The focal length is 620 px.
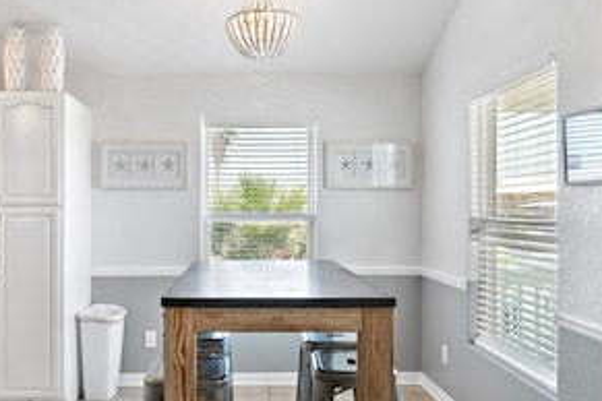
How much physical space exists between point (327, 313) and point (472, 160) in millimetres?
2015

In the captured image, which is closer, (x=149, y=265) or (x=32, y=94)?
(x=32, y=94)

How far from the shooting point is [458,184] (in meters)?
3.80

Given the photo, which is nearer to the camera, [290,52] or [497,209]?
[497,209]

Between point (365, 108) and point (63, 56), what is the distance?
6.88ft

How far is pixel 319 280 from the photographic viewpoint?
239cm

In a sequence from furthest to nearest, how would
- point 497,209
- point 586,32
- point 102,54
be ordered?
point 102,54 > point 497,209 > point 586,32

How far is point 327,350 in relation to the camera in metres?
2.53

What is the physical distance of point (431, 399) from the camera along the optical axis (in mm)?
4175

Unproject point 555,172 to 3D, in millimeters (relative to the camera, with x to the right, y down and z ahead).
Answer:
(1105, -119, 2811)

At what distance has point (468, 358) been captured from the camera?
3617mm

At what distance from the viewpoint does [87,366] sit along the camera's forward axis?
157 inches

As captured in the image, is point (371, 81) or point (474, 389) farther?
point (371, 81)

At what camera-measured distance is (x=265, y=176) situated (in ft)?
14.8

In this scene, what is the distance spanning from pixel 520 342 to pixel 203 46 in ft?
8.60

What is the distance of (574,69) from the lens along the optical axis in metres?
2.48

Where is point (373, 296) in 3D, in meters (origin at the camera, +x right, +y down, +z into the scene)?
(0.21, 0.29, 1.90)

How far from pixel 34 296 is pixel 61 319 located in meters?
0.22

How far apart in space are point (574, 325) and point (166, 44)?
2938 mm

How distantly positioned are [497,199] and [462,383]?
115cm

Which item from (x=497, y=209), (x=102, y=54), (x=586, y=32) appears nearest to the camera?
(x=586, y=32)

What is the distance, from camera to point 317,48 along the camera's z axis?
4.19 meters

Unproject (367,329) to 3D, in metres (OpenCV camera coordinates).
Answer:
(0.20, 0.40, 1.90)
